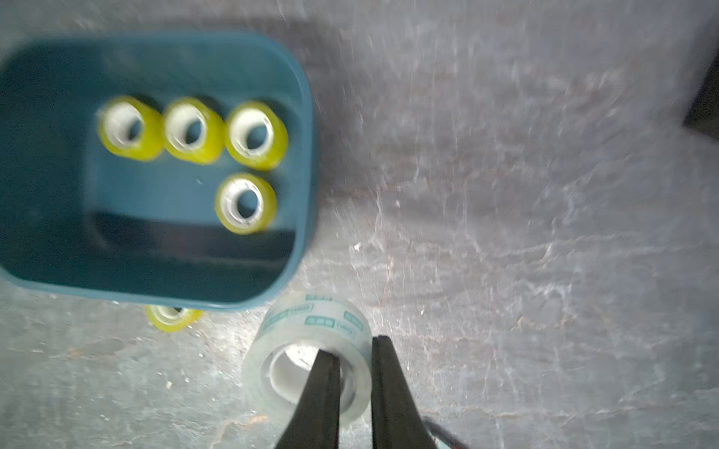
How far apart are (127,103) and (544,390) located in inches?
16.08

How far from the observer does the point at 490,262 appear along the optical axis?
20.0 centimetres

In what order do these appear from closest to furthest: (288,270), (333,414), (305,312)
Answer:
(333,414), (305,312), (288,270)

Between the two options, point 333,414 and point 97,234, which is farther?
point 97,234

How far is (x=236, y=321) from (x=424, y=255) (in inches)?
6.87

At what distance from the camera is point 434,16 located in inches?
8.10

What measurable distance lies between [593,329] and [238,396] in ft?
0.97

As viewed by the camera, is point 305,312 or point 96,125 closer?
point 305,312

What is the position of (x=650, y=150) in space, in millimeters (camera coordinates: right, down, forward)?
(222, -47, 187)

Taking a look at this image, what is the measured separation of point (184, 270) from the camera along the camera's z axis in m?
0.21

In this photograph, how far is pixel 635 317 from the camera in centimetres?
18.8

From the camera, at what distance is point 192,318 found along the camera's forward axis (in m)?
0.22

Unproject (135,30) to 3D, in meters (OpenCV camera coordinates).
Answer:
(-0.210, -0.167, 0.240)

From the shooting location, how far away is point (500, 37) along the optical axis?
20.0cm

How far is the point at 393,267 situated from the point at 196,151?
188mm

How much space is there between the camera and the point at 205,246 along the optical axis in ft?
0.73

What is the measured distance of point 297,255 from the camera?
0.15 meters
